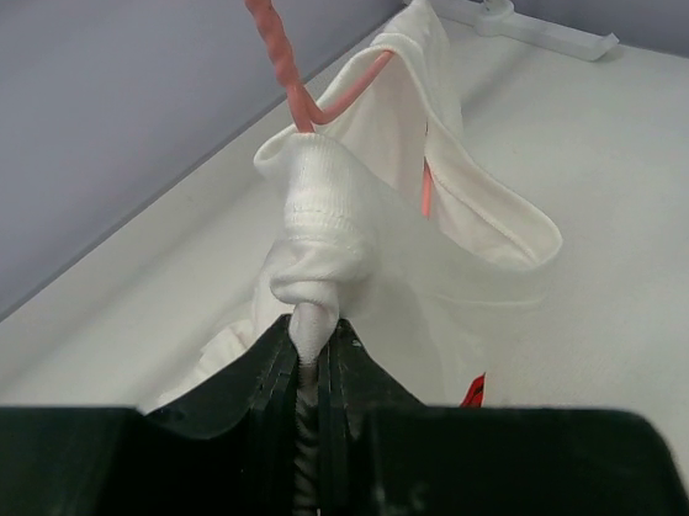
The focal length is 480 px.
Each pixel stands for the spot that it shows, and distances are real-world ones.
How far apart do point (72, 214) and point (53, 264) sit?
73 mm

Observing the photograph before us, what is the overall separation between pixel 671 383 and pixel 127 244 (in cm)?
60.0

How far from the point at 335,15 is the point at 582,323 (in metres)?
0.617

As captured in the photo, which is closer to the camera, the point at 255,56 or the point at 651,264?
the point at 651,264

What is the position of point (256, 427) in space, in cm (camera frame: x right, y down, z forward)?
(-1.3, 2.4, 6.8)

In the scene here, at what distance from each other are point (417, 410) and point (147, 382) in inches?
19.93

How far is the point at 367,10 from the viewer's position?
0.830 metres

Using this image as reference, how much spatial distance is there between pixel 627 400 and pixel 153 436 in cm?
43.1

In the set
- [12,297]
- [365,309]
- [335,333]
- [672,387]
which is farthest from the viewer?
[12,297]

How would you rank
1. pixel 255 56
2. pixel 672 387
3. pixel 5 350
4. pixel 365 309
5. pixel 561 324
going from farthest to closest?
pixel 255 56 > pixel 5 350 > pixel 561 324 > pixel 672 387 > pixel 365 309

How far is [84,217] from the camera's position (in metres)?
0.632

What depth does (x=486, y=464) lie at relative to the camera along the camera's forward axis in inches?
1.23

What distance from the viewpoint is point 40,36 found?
509mm

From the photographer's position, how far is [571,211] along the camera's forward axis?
19.92 inches

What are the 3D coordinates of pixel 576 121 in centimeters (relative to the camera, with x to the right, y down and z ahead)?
(27.7, -16.3, 58.6)

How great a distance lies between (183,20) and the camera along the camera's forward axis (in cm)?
61.1

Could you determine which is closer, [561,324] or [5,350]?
[561,324]

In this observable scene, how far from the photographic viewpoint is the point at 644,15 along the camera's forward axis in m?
0.661

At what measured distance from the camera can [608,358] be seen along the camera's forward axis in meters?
0.405

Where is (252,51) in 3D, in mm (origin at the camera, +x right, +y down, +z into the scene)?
(-135, -301, 703)

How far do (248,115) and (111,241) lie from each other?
0.931 ft

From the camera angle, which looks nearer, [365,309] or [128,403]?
[365,309]

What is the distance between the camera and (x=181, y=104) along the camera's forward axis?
2.167 ft
